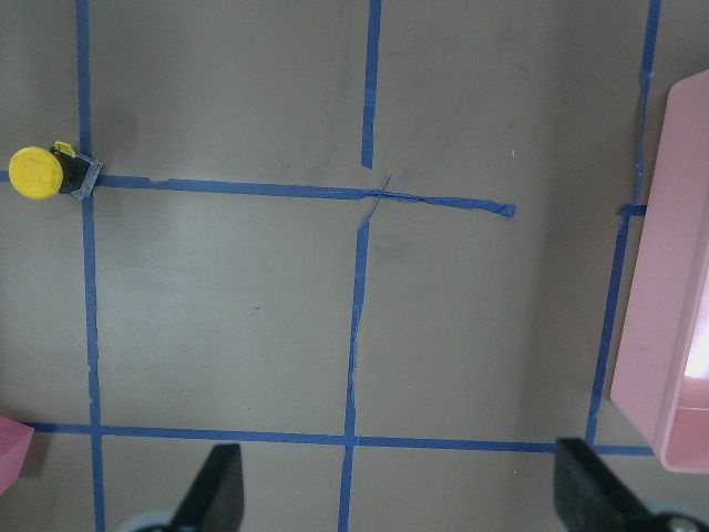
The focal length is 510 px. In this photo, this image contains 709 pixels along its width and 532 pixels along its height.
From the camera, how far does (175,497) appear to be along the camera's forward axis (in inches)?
19.87

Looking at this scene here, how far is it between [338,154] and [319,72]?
0.229 feet

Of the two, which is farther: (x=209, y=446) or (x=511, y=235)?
(x=209, y=446)

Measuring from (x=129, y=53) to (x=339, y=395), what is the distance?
35.3 cm

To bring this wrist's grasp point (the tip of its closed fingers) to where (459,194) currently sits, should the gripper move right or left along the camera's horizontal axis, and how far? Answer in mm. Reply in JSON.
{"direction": "right", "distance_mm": 80}

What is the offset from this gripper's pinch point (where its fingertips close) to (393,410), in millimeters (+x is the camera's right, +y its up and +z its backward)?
(24, -79, -333)

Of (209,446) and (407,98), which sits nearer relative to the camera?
(407,98)

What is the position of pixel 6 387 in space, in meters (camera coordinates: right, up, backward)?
(-0.329, -0.113, -0.481)

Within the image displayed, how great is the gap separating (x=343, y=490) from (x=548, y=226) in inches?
12.60

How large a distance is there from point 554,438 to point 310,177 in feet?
1.125

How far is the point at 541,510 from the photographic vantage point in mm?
516

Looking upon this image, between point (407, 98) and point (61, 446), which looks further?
point (61, 446)

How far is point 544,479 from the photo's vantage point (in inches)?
20.09

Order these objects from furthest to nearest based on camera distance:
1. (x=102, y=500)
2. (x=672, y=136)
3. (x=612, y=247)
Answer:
(x=102, y=500) > (x=612, y=247) > (x=672, y=136)

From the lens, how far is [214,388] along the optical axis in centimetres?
48.6

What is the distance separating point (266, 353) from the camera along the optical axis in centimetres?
48.0

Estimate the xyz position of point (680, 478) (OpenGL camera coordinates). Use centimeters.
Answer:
(32.7, -21.2, -51.5)

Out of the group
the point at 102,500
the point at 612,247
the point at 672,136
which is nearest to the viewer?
the point at 672,136

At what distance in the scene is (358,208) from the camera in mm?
459

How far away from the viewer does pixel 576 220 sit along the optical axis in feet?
1.526

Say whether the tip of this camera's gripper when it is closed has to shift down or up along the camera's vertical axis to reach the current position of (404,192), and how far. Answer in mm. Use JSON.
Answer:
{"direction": "up", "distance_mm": 125}

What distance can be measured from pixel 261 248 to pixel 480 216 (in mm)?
198

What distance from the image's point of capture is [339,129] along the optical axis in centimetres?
44.6

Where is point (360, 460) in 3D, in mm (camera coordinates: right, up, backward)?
(5, -188, -502)

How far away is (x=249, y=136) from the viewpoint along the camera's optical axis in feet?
1.462

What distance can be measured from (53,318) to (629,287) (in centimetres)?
53.2

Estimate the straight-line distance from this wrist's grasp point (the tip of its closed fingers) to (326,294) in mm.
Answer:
316
